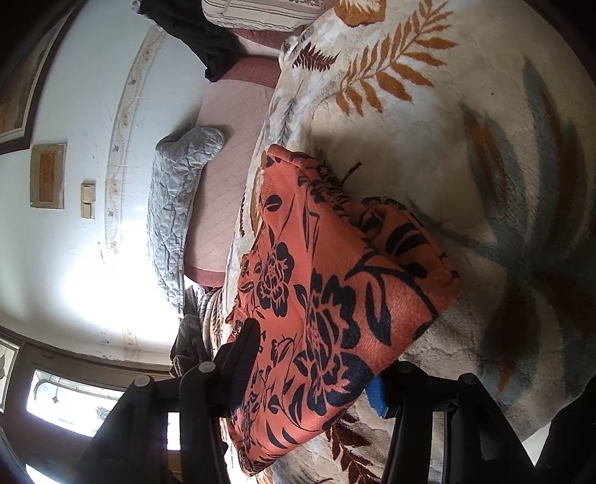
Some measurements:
Tell me which of point (x=136, y=264) and point (x=196, y=207) is more distant from the lens.

point (x=136, y=264)

Say the depth of point (x=199, y=311). Answer in mm. Roughly is fine.

about 860 millimetres

Estimate the distance between the camera and point (x=180, y=229). Answer in mm. Roughly is fine.

about 607 millimetres

